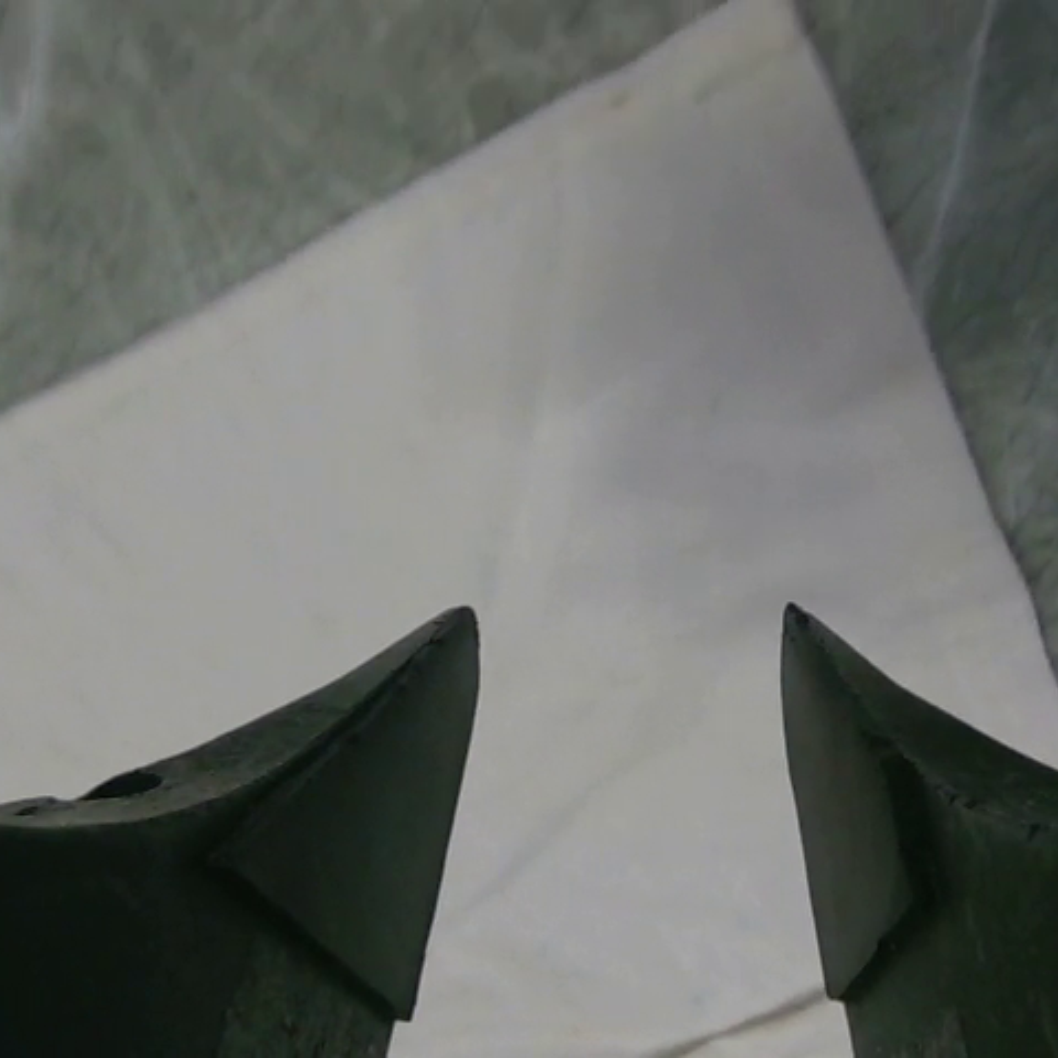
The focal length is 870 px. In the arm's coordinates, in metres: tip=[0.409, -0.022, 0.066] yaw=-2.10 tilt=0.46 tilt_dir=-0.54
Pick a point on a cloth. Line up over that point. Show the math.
Cloth: at (598, 441)
Spot straight below the gripper: (635, 511)
Error right in the picture ≈ -0.007 m
Error up in the picture ≈ 0.017 m
Picture right, in the arm's axes = (cos(yaw), sin(yaw)) = (cos(-2.10), sin(-2.10)) = (-0.505, -0.863)
Picture up, in the arm's axes = (-sin(yaw), cos(yaw)) = (0.863, -0.505)
Move = error right × picture right + error up × picture up = -0.007 × (-0.505, -0.863) + 0.017 × (0.863, -0.505) = (0.018, -0.003) m
New position = tip + move = (0.409, -0.022) + (0.018, -0.003) = (0.427, -0.025) m
Length of the move = √(0.018² + (-0.003)²) = 0.018 m
Already lined up (within 0.02 m)? 0.018 < 0.02, so yes
